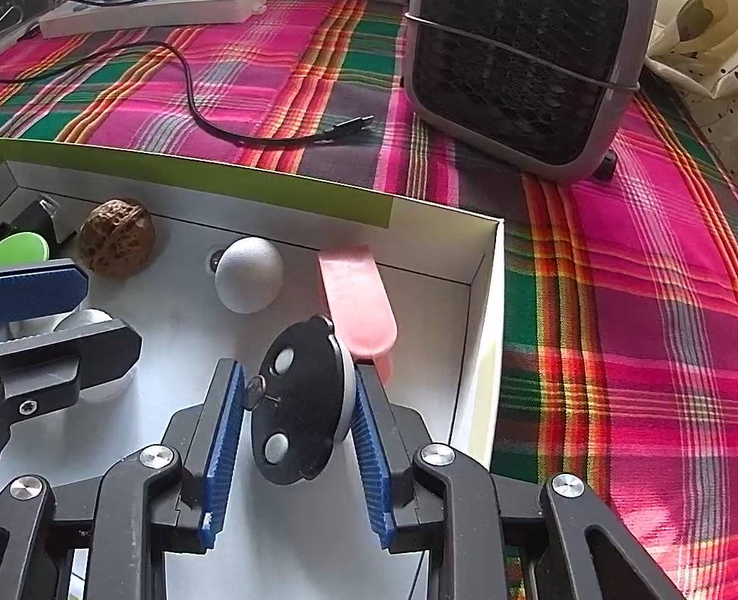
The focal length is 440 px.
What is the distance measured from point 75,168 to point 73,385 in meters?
0.124

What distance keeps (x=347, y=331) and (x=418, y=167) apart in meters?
0.114

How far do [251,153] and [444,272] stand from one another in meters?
0.112

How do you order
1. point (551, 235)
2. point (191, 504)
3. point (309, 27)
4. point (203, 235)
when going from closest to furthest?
point (191, 504) → point (203, 235) → point (551, 235) → point (309, 27)

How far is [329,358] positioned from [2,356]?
77 millimetres

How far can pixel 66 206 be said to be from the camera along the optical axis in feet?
0.555

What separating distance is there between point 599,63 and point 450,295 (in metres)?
0.119

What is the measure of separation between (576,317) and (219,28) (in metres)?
0.348

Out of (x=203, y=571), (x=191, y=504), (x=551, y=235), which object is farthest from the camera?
(x=551, y=235)

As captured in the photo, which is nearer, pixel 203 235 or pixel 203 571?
pixel 203 571

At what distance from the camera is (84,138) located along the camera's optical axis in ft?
0.656

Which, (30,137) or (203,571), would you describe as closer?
(203,571)

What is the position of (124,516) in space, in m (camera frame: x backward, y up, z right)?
(-0.058, -0.037, -0.038)

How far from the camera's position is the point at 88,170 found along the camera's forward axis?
0.156 metres

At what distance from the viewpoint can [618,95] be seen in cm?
15.5

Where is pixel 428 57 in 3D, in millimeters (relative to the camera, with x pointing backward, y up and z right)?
(-189, 116, 33)

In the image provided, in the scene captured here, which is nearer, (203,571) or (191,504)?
(191,504)

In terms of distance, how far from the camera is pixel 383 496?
0.077 m

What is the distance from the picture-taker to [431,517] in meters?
0.073

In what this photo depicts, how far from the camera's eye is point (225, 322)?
14.6cm

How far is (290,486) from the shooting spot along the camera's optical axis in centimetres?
11.8

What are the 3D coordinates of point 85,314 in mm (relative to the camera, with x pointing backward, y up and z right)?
(-106, -6, -79)

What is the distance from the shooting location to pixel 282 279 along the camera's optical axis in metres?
0.145
